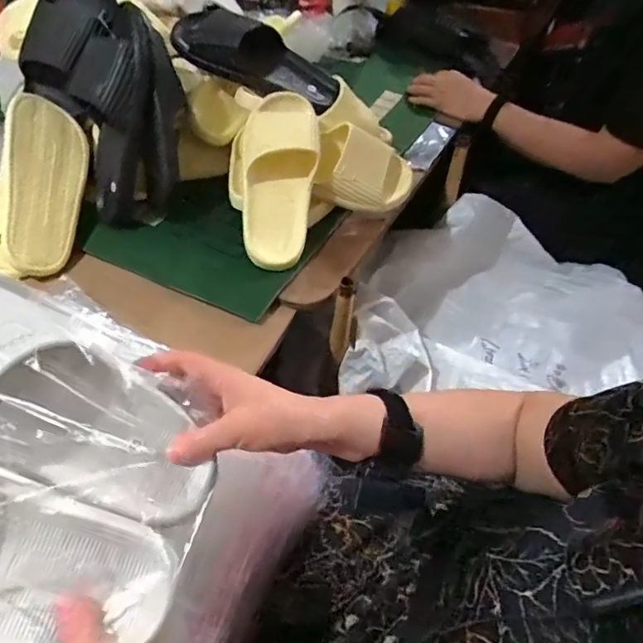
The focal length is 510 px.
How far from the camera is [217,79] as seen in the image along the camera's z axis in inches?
31.88

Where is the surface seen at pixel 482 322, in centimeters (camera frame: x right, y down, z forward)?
(30.8, 0.2, 97.0)

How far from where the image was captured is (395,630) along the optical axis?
0.437 metres

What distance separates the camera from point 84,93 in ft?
2.225

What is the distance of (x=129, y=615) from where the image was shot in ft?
1.071

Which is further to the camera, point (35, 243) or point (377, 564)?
point (35, 243)

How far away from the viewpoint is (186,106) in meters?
0.762

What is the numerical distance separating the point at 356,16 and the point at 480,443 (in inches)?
45.54

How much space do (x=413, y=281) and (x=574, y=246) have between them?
361 millimetres

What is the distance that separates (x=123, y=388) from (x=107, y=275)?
0.410 meters

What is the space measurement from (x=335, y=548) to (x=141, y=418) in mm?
263

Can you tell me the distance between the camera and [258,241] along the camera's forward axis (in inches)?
26.55

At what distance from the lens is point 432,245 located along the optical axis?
0.957 metres

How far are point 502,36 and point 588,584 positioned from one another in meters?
1.413

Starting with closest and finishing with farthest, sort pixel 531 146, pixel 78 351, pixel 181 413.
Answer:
pixel 78 351, pixel 181 413, pixel 531 146

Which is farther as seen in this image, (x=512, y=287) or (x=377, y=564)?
(x=512, y=287)

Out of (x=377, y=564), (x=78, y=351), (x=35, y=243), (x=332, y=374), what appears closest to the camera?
(x=78, y=351)

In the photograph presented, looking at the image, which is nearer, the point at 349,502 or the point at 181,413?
the point at 181,413

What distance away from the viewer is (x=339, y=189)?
73.6 cm

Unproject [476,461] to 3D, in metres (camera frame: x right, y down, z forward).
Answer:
(0.140, 0.126, 0.459)

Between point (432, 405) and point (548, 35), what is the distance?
1311 millimetres

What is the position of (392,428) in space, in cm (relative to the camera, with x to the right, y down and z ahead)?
(6.0, 9.2, 43.3)

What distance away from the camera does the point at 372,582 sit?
1.662 feet
